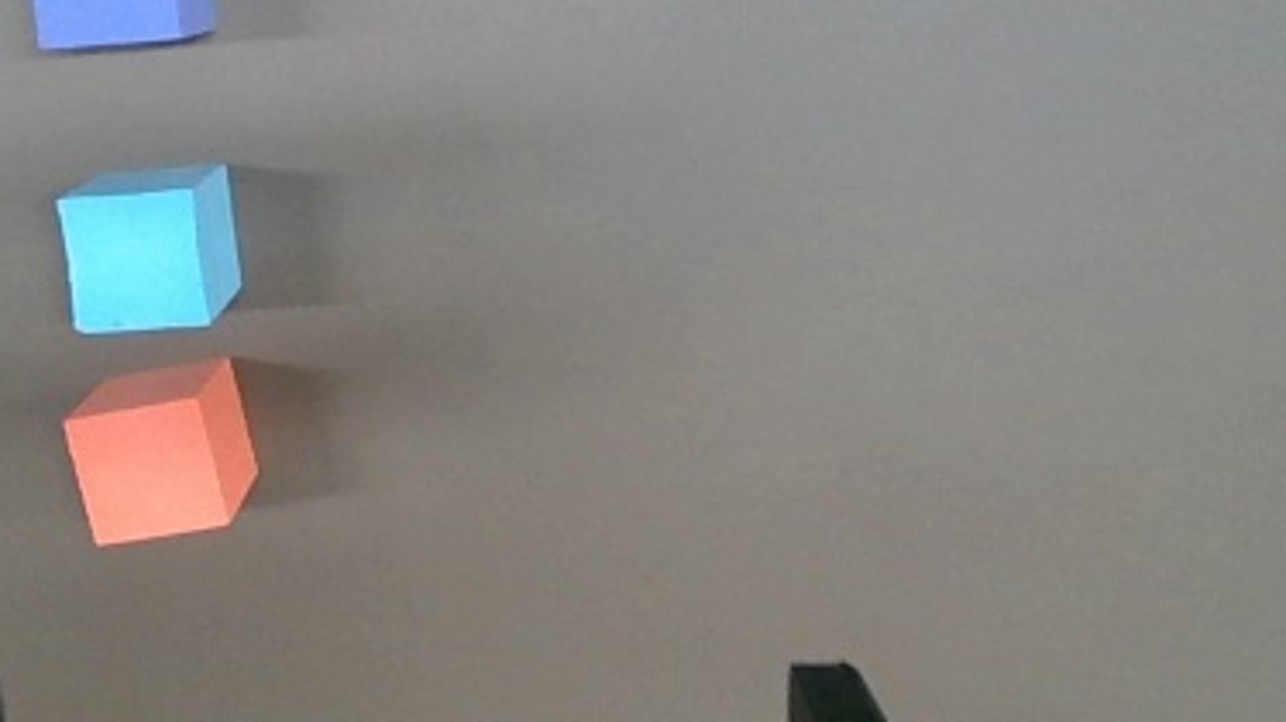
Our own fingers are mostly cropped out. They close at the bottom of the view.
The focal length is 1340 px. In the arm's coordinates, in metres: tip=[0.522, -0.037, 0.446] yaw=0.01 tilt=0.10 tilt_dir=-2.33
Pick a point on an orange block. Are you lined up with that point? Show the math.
Orange block: pixel (159, 448)
Going straight down, the gripper lands at: (524, 148)
Gap right in the image ~ -0.155 m
Gap up in the image ~ -0.122 m
Image right, in the arm's axes = (cos(yaw), sin(yaw)) = (cos(0.01), sin(0.01)) = (1.000, 0.010)
Image up, in the arm's axes = (-sin(yaw), cos(yaw)) = (-0.010, 1.000)
Move = gap right * image right + gap up * image up = -0.155 * (1.000, 0.010) + (-0.122) * (-0.010, 1.000) = (-0.154, -0.124) m
New position = tip + move = (0.522, -0.037) + (-0.154, -0.124) = (0.368, -0.161) m
Length of the move = sqrt((-0.154)**2 + (-0.124)**2) = 0.198 m
Lined up (within 0.02 m)? 0.198 >= 0.02, so no
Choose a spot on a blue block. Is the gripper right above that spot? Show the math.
Blue block: pixel (153, 252)
Going straight down, the gripper lands at: (524, 148)
Gap right in the image ~ -0.153 m
Gap up in the image ~ -0.034 m
Image right, in the arm's axes = (cos(yaw), sin(yaw)) = (cos(0.01), sin(0.01)) = (1.000, 0.010)
Image up, in the arm's axes = (-sin(yaw), cos(yaw)) = (-0.010, 1.000)
Move = gap right * image right + gap up * image up = -0.153 * (1.000, 0.010) + (-0.034) * (-0.010, 1.000) = (-0.153, -0.036) m
New position = tip + move = (0.522, -0.037) + (-0.153, -0.036) = (0.369, -0.073) m
Length of the move = sqrt((-0.153)**2 + (-0.036)**2) = 0.157 m
Lined up (within 0.02 m)? 0.157 >= 0.02, so no
